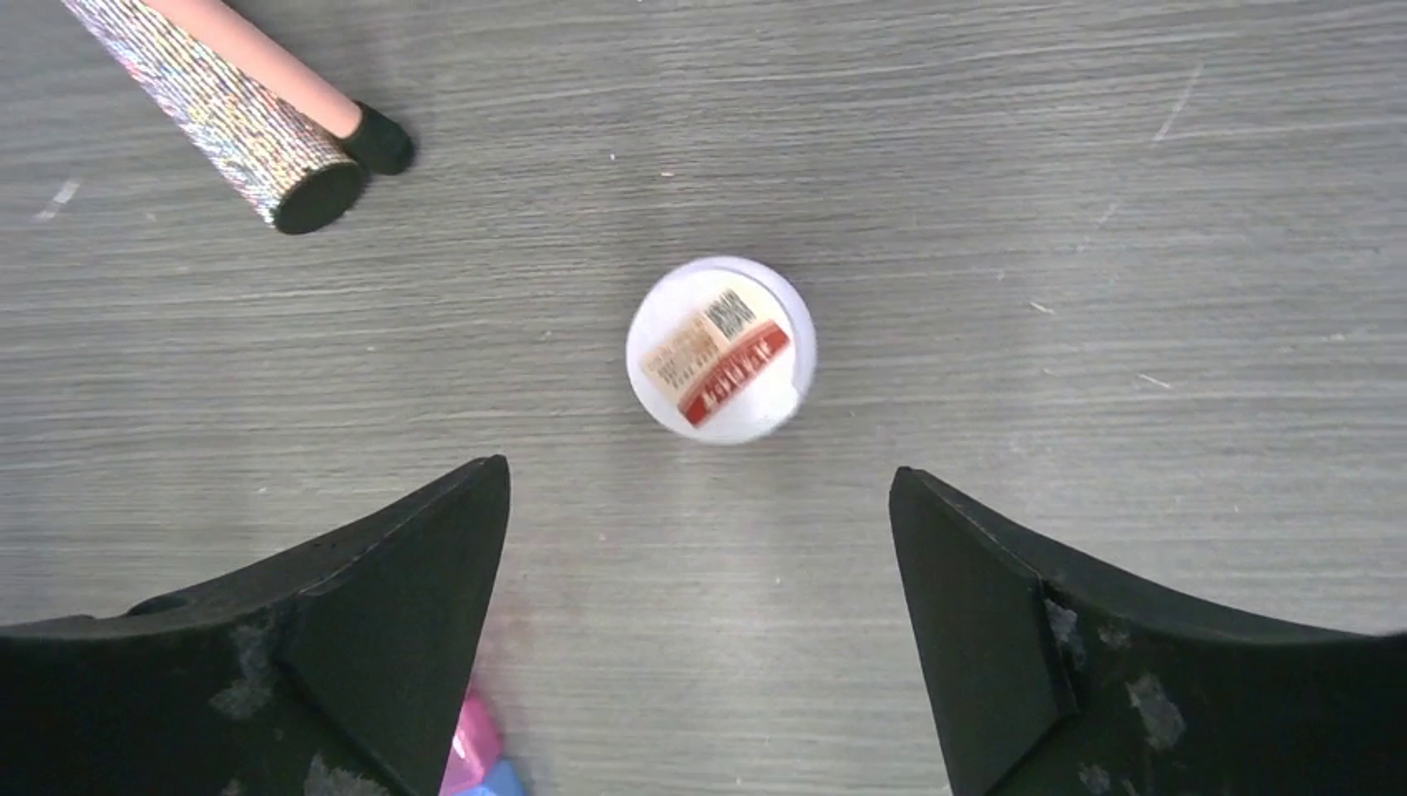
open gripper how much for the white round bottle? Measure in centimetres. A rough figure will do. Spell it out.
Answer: four centimetres
